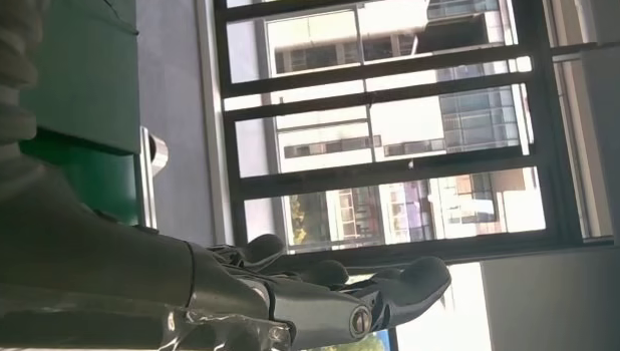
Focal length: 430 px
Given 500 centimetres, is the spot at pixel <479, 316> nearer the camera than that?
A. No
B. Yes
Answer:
B
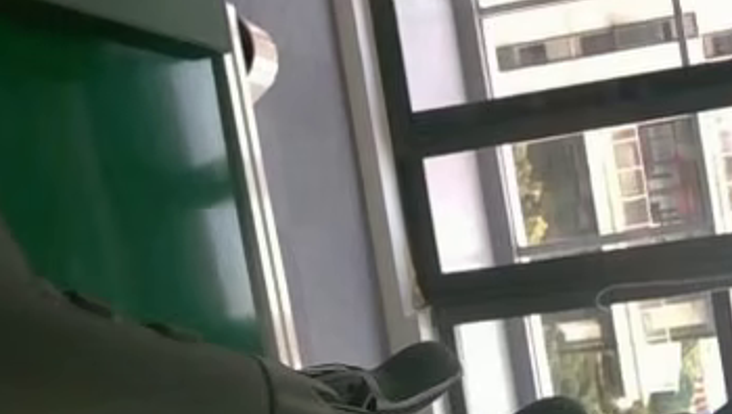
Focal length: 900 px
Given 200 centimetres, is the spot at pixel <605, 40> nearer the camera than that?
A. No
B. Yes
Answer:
A
